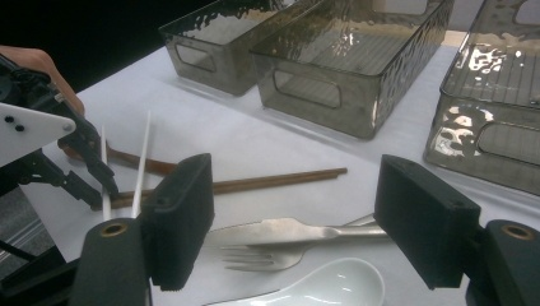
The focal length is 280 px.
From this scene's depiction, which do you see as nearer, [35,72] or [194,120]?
[35,72]

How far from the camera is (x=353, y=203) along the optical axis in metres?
0.240

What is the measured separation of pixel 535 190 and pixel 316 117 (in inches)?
7.61

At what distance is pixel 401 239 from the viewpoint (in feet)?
0.277

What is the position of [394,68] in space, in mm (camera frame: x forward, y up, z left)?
(258, 80, -117)

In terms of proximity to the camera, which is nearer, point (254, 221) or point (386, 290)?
point (386, 290)

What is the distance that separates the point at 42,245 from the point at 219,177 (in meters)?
1.161

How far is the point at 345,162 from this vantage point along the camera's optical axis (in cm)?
27.4

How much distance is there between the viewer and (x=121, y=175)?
31.5cm

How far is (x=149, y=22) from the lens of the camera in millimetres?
1027

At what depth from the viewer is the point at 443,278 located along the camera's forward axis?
2.80 inches

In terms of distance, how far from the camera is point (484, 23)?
36.4 cm

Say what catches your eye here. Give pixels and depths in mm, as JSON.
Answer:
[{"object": "fork", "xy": [261, 259], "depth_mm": 214}, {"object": "metal knife", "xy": [299, 230], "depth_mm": 214}, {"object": "white spoon", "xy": [319, 283], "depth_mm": 189}]

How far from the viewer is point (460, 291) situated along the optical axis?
0.180 meters

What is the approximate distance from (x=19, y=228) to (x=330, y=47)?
1383 mm

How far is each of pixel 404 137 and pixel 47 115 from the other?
0.986 feet

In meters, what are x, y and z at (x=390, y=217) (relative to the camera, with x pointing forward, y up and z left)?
(0.090, -0.021, -0.039)

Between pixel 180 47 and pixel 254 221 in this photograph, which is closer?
pixel 254 221
